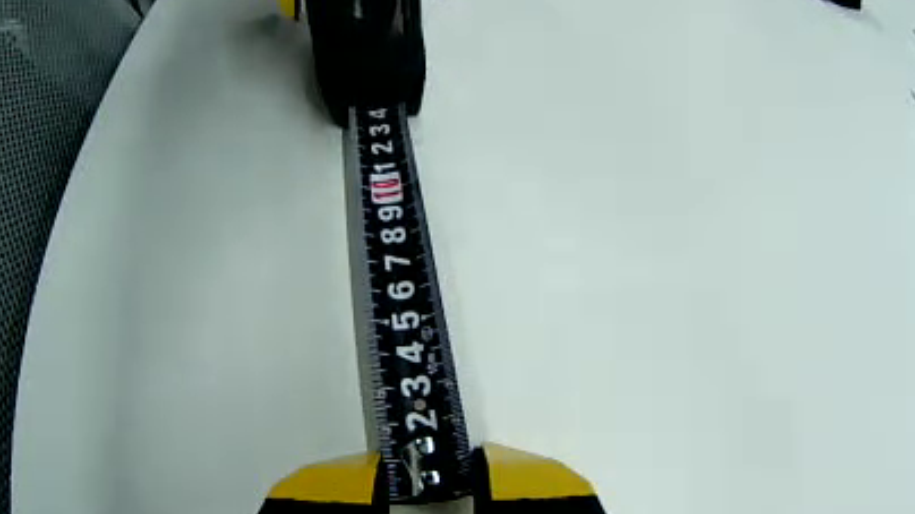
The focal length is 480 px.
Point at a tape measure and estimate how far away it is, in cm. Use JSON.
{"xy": [411, 379], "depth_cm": 12.9}
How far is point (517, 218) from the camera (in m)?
0.168
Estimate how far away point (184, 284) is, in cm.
16.0
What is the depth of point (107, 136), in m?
0.211
